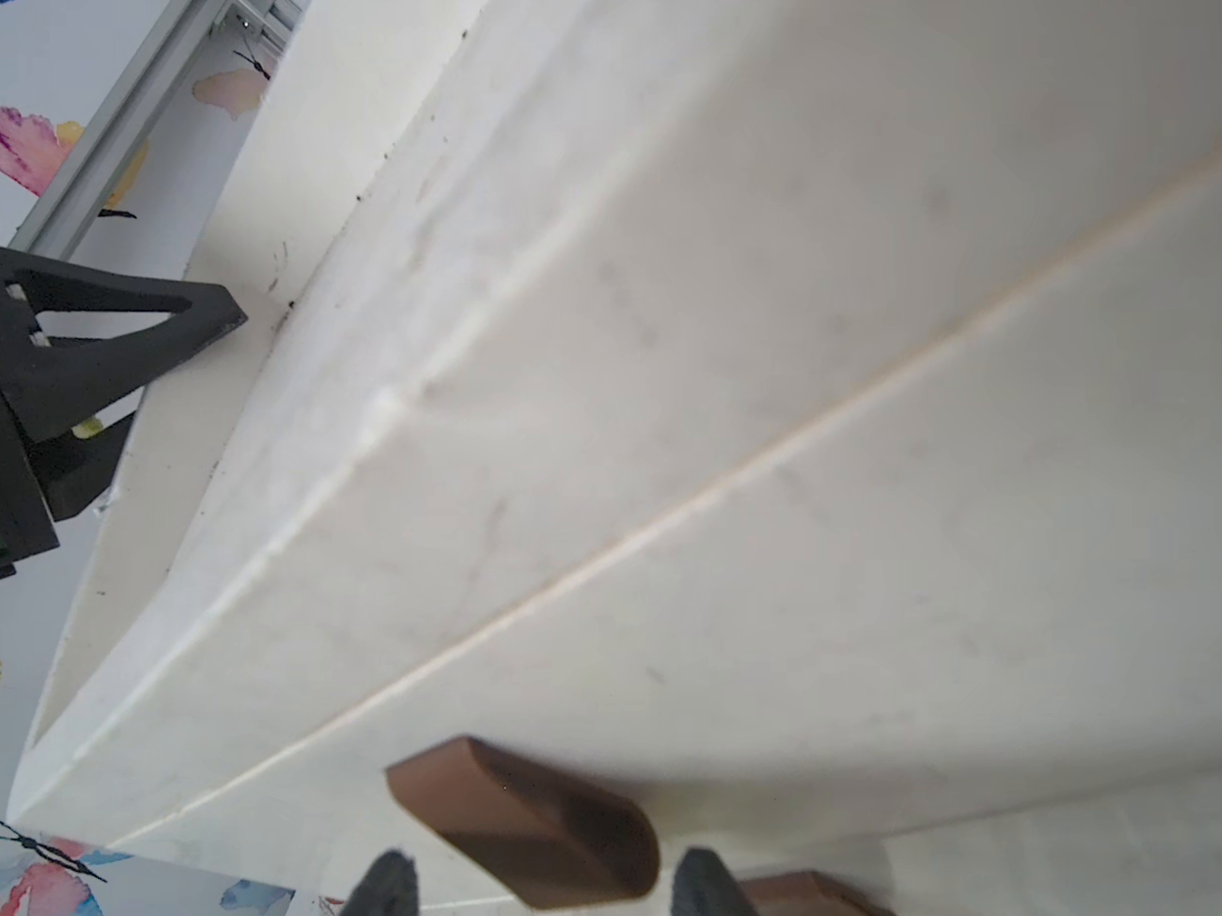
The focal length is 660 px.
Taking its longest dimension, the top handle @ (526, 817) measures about 4.0 centimeters.
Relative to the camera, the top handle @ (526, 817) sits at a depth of 8.7 centimeters.
